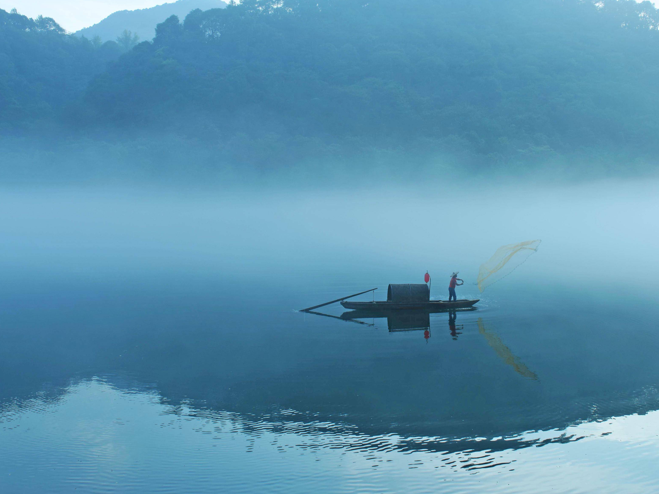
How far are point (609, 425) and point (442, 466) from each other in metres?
6.38

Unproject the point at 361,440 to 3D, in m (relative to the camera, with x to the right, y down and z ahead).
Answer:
(0.94, 5.68, 16.56)

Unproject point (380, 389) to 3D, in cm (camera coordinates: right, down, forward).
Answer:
(187, 521, 2054)

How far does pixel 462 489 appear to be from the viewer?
44.8 feet

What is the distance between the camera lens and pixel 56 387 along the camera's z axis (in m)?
21.2

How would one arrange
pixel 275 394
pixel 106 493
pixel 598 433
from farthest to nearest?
1. pixel 275 394
2. pixel 598 433
3. pixel 106 493

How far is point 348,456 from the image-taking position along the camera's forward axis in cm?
1561

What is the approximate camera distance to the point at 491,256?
5591 cm

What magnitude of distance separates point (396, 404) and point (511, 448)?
4395 mm

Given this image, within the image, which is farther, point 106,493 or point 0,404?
point 0,404

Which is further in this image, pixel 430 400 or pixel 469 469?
pixel 430 400

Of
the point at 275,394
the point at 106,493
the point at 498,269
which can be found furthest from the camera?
the point at 498,269

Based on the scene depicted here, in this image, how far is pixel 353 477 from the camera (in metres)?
14.4

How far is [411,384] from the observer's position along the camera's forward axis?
21081 mm

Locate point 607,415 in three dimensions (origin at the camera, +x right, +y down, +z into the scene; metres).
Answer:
(9.16, 5.57, 18.23)

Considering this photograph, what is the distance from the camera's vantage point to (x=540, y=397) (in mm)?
19776

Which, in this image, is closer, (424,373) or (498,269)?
(424,373)

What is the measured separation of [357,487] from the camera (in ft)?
45.5

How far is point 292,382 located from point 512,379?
8.45 meters

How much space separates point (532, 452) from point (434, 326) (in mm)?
14705

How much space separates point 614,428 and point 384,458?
754 cm

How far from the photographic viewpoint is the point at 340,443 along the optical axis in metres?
16.4

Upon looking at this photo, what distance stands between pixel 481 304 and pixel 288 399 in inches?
746
